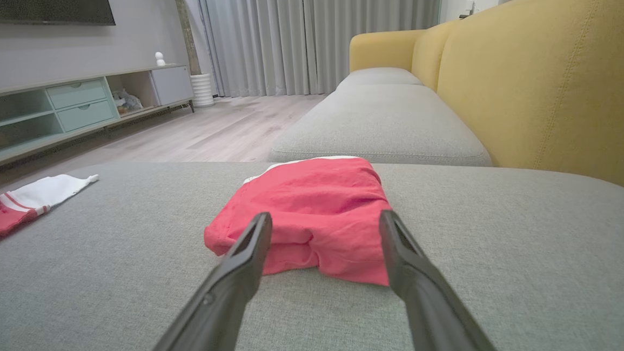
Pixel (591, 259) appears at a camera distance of 0.22 m.
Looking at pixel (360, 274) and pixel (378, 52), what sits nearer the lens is pixel (360, 274).
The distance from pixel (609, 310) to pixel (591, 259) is 0.06 m.
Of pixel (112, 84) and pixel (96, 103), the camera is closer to pixel (96, 103).
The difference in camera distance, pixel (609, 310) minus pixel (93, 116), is -1.83 m.
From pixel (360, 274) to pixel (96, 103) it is 2.50 m.
